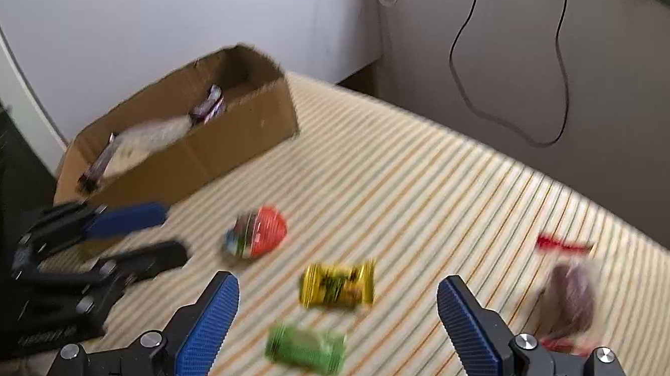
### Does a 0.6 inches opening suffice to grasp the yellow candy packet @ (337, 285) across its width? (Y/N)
N

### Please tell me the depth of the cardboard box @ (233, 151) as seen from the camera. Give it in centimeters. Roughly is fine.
Estimated at 26 centimeters.

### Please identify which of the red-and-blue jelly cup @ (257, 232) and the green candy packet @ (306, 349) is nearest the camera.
The green candy packet, I think.

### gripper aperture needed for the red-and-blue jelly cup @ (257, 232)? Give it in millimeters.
Something like 32 millimeters.

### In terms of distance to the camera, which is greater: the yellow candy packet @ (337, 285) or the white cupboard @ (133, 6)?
The white cupboard, it's more distant.

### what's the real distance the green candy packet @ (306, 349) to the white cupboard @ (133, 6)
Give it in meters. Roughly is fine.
It comes to 0.41 meters.

